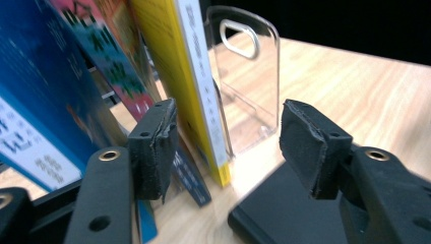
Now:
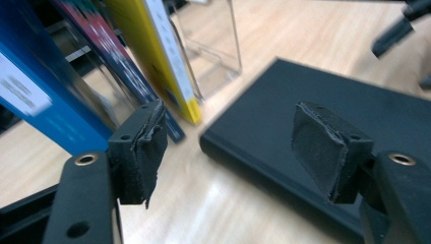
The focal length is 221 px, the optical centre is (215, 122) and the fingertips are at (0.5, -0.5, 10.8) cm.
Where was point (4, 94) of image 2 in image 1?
[37, 172]
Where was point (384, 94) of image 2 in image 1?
out of view
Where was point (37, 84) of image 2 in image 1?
[67, 159]
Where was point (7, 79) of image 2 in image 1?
[42, 159]
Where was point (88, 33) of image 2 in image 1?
[132, 111]
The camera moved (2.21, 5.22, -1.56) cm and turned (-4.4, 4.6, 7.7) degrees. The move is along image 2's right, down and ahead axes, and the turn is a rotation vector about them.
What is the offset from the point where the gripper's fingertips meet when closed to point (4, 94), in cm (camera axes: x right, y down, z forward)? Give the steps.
In image 1: (37, 172)
Lens distortion: small
With the camera's turn undone = (37, 172) rotated by (4.4, -4.6, -7.7) degrees = (17, 183)
Disparity in y = 183 - 94 = 89 px
Pixels from centre = 183 - 122 = 61 px
Depth = (focal length * move down - pixels from centre * move ahead) / disparity = (221 * 5.22 - 61 * (-1.56)) / 89 = (1153.62 - (-95.16)) / 89 = 1248.78 / 89 = 14.0 cm
Right of the camera = (x - centre x) * depth / focal length = (4 - 215) * 14.0 / 221 = -13.4 cm
Down from the camera = (y - centre y) * depth / focal length = (94 - 122) * 14.0 / 221 = -1.8 cm
Offset = (right, down, depth) - fingertips = (-13.4, -1.8, 14.0) - (0.5, -0.5, 10.8) = (-13.9, -1.3, 3.2) cm
Would closing now pinch that exact spot? no
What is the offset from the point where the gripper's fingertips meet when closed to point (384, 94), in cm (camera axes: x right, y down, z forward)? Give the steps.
In image 1: out of view, so can't triangulate
Depth: about 20.9 cm
Right of the camera: about 16.2 cm
Down from the camera: about -2.7 cm
Offset = (right, down, depth) - fingertips = (16.2, -2.7, 20.9) - (0.5, -0.5, 10.8) = (15.7, -2.2, 10.1) cm
Would closing now pinch that exact spot? no
